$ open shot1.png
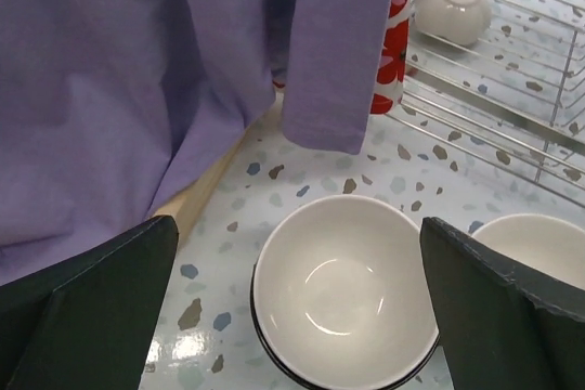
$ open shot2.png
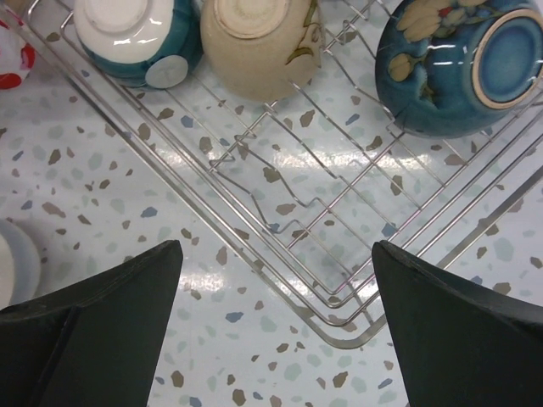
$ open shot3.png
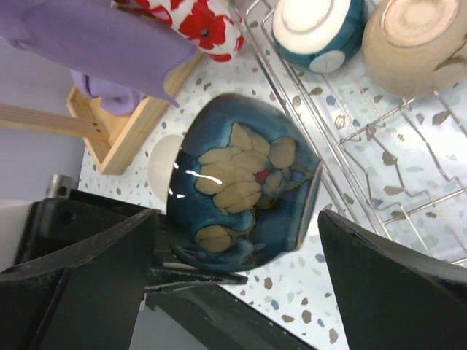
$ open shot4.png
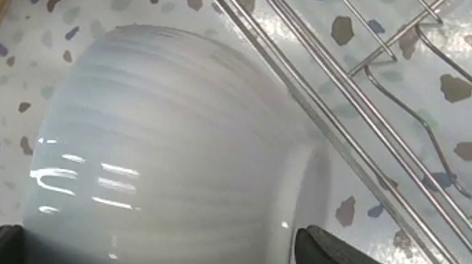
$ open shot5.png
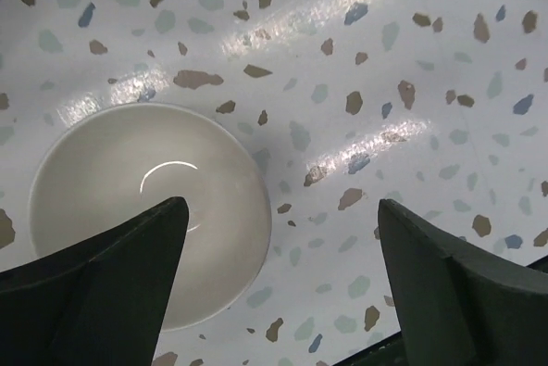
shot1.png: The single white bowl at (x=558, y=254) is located 10.3 in from the end effector's fingertips.
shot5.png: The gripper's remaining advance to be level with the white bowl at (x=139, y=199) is 2.1 in.
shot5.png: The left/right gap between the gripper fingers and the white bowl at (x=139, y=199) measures 3.9 in left.
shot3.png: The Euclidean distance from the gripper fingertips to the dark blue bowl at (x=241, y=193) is 0.4 in.
